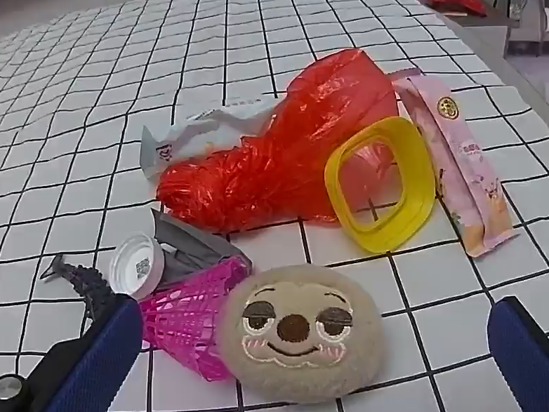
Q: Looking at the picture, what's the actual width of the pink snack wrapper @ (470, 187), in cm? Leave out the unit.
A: 3.1
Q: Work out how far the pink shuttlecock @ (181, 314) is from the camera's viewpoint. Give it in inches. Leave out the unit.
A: 7.4
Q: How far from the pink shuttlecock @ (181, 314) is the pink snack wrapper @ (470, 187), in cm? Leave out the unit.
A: 17.4
